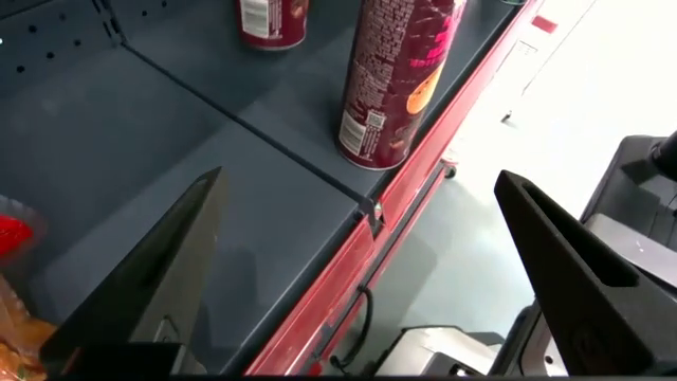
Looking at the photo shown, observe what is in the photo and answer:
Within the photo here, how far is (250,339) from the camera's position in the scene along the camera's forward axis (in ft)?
0.706

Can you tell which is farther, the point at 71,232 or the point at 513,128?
the point at 513,128

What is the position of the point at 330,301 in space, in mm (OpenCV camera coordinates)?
(-5, 77, 262)

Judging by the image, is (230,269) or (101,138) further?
(101,138)

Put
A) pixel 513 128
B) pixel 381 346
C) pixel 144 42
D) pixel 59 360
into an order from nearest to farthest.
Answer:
pixel 59 360 → pixel 144 42 → pixel 381 346 → pixel 513 128

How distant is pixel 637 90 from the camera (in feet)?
6.117

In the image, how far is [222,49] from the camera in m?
0.351

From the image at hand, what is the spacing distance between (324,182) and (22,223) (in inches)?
8.12

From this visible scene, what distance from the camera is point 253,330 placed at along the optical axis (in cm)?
21.7

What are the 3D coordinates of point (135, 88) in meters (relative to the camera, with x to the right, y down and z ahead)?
(-0.179, -0.098, 0.309)

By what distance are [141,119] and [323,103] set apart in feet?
0.518

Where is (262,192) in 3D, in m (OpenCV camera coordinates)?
(-0.058, -0.005, 0.271)

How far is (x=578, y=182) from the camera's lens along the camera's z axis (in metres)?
1.522

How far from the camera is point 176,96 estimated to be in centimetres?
31.1

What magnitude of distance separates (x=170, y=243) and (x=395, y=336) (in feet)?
3.685

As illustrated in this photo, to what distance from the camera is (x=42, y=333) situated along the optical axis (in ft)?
0.558

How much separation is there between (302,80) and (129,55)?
164 millimetres

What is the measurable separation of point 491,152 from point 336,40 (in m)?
1.359

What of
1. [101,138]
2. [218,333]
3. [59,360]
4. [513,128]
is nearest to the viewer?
[59,360]

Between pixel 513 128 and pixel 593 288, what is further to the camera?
pixel 513 128

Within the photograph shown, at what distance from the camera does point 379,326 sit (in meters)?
1.115

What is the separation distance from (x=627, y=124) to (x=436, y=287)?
140.3cm

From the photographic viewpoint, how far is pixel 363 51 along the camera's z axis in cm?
21.8
